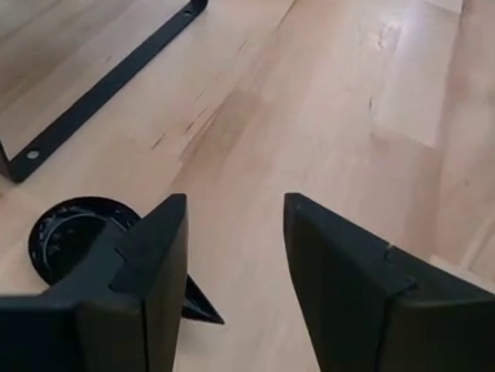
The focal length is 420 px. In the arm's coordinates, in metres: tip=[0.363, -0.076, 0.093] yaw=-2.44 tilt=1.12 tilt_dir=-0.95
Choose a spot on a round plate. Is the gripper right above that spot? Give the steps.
Round plate: pixel (71, 223)
Where the gripper would land: (196, 327)
Gap right in the image ≈ -0.059 m
Gap up in the image ≈ 0.050 m
Image right, in the arm's axes = (cos(yaw), sin(yaw)) = (cos(-2.44), sin(-2.44)) = (-0.764, -0.645)
Image up, in the arm's axes = (-sin(yaw), cos(yaw)) = (0.645, -0.764)
Move = gap right * image right + gap up * image up = -0.059 * (-0.764, -0.645) + 0.050 * (0.645, -0.764) = (0.077, 0.000) m
Goal = tip + move = (0.363, -0.076) + (0.077, 0.000) = (0.440, -0.076) m
Distance to move = sqrt(0.077^2 + 0.000^2) = 0.077 m
Lined up (within 0.02 m)? 0.077 >= 0.02, so no
